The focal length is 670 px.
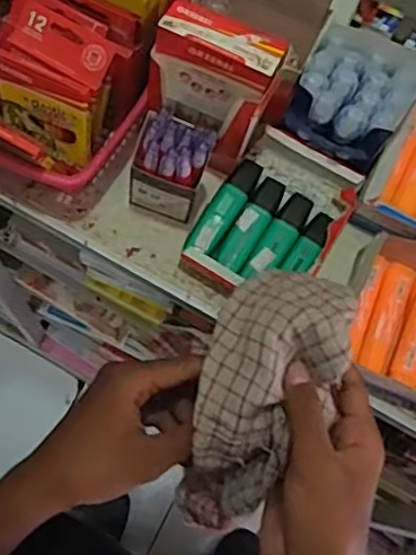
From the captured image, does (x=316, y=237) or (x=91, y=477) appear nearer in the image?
(x=91, y=477)

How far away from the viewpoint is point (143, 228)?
61.4 centimetres

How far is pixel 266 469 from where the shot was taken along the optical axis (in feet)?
1.488

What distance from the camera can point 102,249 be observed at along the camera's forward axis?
0.610 m

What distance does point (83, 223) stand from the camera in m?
0.613

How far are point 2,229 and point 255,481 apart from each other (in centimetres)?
46.0

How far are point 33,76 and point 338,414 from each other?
0.344 metres

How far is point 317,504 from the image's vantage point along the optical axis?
1.343 feet

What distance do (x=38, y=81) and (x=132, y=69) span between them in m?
0.087

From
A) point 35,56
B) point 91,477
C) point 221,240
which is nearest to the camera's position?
point 91,477

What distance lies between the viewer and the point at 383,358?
23.45 inches

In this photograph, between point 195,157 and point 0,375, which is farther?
point 0,375

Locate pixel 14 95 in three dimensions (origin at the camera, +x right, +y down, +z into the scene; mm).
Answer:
(-166, -157, 552)

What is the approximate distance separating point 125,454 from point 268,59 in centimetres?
29.4

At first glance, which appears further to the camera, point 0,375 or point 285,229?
point 0,375

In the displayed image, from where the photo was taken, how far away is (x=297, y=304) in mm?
441

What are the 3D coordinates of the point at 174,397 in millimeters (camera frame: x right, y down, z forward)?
(-25, 85, 489)

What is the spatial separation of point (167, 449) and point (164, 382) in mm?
42

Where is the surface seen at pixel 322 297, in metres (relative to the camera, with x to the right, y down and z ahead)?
(0.073, 0.012, 0.451)

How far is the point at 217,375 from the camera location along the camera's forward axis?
44.1cm

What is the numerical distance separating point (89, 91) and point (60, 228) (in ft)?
0.478

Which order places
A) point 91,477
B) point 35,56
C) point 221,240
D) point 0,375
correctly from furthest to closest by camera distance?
point 0,375, point 221,240, point 35,56, point 91,477

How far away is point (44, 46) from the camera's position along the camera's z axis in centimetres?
53.8
